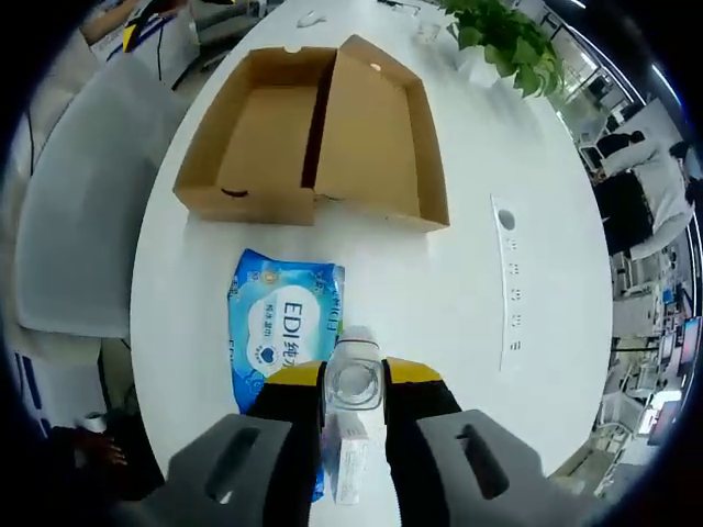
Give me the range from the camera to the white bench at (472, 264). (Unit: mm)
Looks like 303 mm.

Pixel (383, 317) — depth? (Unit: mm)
Maybe 270 mm.

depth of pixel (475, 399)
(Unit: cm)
About 26.0 cm from the camera.

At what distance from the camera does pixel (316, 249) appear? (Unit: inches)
10.9 in from the camera.

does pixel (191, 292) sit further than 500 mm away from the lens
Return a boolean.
false

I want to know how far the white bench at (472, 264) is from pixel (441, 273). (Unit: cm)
Straight line: 5.8 cm.

